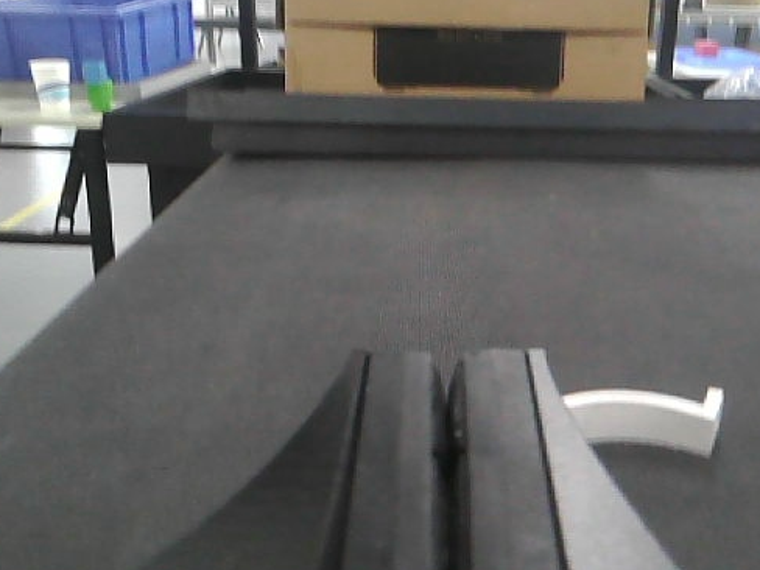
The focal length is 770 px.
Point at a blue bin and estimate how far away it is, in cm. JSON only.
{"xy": [140, 30], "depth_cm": 151.1}
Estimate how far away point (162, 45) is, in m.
1.606
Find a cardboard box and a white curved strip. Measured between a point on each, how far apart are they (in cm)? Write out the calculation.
Cardboard box: pixel (427, 7), depth ≈ 93.6 cm
White curved strip: pixel (645, 418), depth ≈ 40.6 cm
Gap across the image ≈ 35.7 cm
Depth gap = 93.6 - 40.6 = 53.0 cm
Distance = sqrt(gap across the image^2 + depth gap^2) = sqrt(35.7^2 + 53.0^2) = 63.9 cm
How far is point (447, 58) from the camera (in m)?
0.951
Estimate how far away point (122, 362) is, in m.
0.478
